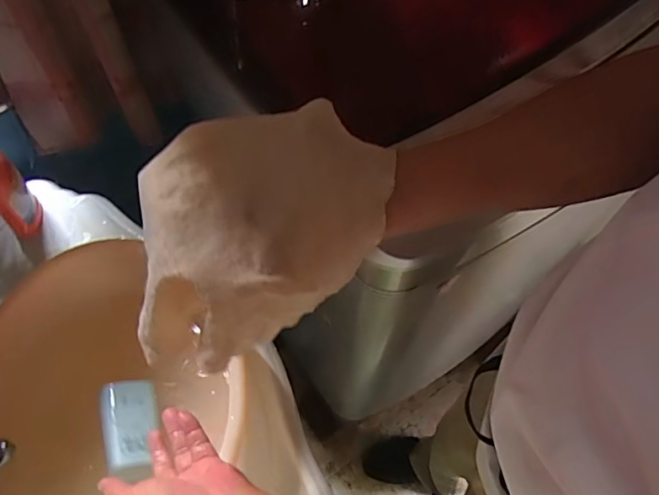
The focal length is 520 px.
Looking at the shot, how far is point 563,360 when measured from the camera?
0.325 meters

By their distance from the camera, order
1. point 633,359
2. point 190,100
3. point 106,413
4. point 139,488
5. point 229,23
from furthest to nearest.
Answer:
point 190,100, point 229,23, point 106,413, point 139,488, point 633,359

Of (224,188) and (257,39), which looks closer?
(224,188)

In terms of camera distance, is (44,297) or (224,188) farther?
(44,297)

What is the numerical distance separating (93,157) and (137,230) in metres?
0.192

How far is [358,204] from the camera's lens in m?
0.382

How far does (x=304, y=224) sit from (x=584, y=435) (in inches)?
8.75

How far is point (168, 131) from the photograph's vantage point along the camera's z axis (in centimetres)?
87.1

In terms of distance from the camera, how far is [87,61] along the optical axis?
2.389 feet

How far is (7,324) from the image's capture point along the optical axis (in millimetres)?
570

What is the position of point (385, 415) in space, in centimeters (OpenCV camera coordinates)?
(14.1, 44.2, 132.5)

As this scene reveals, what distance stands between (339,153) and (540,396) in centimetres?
21.4

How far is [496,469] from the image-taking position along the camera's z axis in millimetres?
422

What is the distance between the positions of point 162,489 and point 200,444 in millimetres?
74

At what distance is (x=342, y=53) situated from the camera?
72.7 centimetres

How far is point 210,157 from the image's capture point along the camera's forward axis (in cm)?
37.5

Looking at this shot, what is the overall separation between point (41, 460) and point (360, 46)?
651mm

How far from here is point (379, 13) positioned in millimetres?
717

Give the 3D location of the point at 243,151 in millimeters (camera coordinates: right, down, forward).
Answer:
(-62, -65, 376)

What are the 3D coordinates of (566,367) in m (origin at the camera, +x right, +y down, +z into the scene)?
(0.143, 0.075, 0.321)

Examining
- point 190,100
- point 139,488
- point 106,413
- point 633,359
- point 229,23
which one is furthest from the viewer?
point 190,100

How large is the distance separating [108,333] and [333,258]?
366 mm
